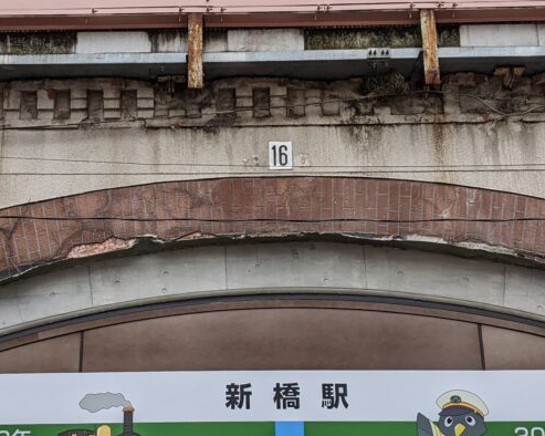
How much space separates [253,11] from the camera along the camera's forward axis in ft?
25.0

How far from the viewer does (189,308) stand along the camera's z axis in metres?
7.79

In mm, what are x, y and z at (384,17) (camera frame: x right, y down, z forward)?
(969, -1741, 7693)

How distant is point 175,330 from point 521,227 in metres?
3.07

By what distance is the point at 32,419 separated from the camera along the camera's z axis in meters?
7.42

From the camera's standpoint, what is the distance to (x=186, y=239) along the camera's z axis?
302 inches

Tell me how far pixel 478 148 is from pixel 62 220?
3.66m

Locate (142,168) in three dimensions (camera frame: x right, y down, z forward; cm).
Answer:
(-114, -43, 787)

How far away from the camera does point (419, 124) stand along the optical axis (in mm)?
7945

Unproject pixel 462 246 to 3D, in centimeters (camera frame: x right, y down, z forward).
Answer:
(160, 24, 753)

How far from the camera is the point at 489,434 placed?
23.9ft

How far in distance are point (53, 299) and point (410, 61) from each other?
12.1 ft

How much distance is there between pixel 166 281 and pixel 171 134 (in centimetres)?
130

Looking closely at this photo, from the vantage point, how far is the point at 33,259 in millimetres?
7642

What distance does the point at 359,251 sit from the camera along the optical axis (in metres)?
7.82

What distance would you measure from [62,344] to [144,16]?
2887 mm

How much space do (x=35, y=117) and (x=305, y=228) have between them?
8.60ft

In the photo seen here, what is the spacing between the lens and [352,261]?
781cm
